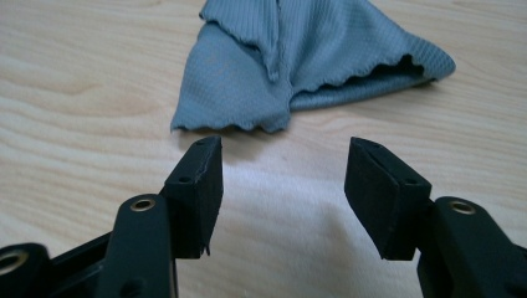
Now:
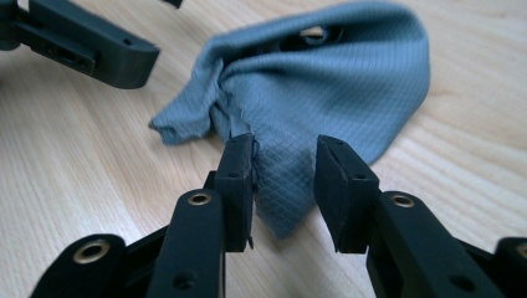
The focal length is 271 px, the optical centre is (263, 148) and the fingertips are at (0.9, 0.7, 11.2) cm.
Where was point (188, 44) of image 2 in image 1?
out of view
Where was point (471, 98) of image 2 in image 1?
[109, 85]
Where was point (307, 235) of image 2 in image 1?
out of view
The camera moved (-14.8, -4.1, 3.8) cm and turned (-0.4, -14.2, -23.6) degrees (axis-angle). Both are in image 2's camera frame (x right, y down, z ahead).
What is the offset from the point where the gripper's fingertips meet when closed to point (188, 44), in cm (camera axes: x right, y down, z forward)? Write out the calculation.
Same point in image 1: out of view, so can't triangulate
Estimated depth ≈ 19.4 cm
Right of the camera ≈ -5.4 cm
Down from the camera ≈ -7.6 cm
Offset = (right, down, depth) − fingertips = (-5.4, -7.6, 19.4) − (0.9, 0.7, 11.2) = (-6.3, -8.3, 8.2) cm
Between the fingers? no
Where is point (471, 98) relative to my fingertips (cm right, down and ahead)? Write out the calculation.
Same point in image 1: (109, 85)
Lens distortion: small
With the camera's turn undone = (109, 85) rotated by (0.4, 14.2, 23.6) degrees = (220, 50)
Disparity in x = 220 − 471 = -251 px
Pixels from centre = 220 − 263 = -43 px
Depth = (focal length × move right − pixels from centre × move ahead) / disparity = (271 × (-14.8) − (-43) × 3.8) / (-251) = (-4010.8 − (-163.4)) / (-251) = -3847.4 / (-251) = 15.3 cm
Right of the camera ≈ 11.9 cm
Down from the camera ≈ -2.9 cm
Offset = (right, down, depth) − fingertips = (11.9, -2.9, 15.3) − (0.9, 0.7, 11.2) = (11.0, -3.6, 4.1) cm
Between the fingers? no
